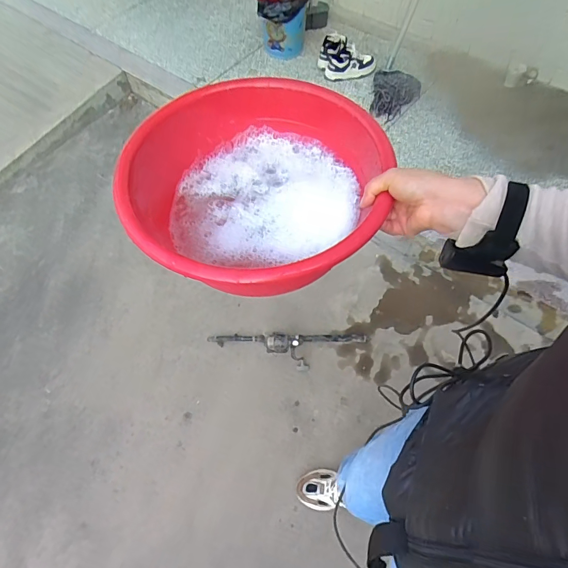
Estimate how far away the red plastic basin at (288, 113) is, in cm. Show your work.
Opposite edges: (112, 197), (390, 197)
Real span ≈ 38.1 cm
Apparent span = 390 - 112 = 278 px
Focal length ≈ 400 px
Distance = focal length · real span / apparent span = 400 · 38.1 / 278 = 54.8 cm
